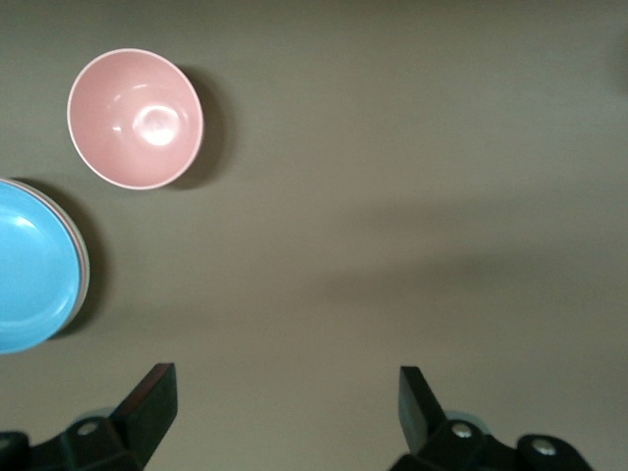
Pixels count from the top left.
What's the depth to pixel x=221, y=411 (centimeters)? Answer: 49.7 cm
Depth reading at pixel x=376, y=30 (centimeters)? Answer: 41.0 cm
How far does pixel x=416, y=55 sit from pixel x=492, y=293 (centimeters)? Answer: 29.2 cm
